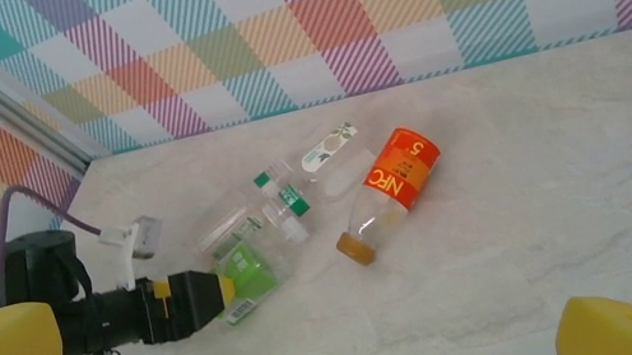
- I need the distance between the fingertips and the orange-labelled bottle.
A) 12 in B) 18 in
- B)
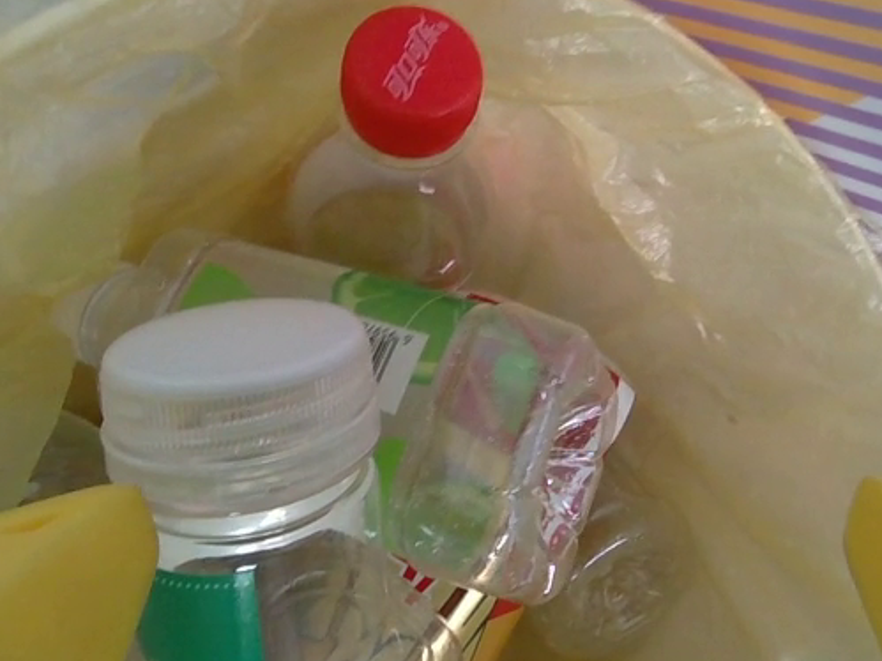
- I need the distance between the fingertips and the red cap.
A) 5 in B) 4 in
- B)
